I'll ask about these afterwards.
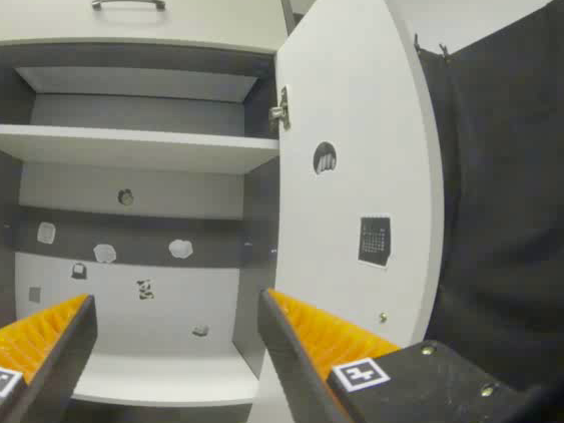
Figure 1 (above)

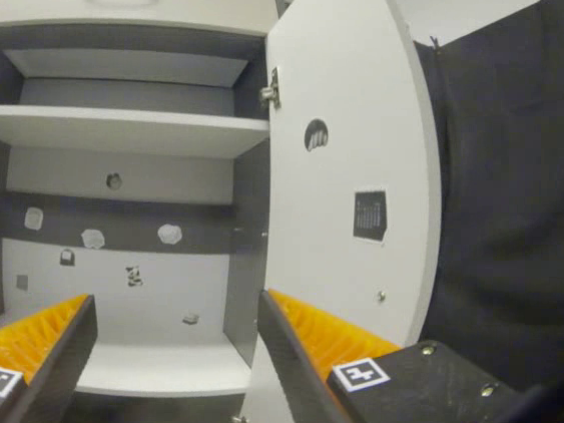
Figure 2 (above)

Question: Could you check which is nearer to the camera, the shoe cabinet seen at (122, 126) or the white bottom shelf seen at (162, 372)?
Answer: the shoe cabinet

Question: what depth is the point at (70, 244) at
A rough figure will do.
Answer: around 556 mm

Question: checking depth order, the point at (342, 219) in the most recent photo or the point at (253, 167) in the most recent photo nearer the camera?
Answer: the point at (342, 219) in the most recent photo

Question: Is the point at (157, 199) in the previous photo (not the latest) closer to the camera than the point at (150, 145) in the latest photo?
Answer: no

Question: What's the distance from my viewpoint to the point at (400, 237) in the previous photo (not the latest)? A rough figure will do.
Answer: around 230 mm

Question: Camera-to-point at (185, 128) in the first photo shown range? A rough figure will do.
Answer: around 656 mm

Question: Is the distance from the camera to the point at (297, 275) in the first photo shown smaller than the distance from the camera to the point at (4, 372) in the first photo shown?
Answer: no

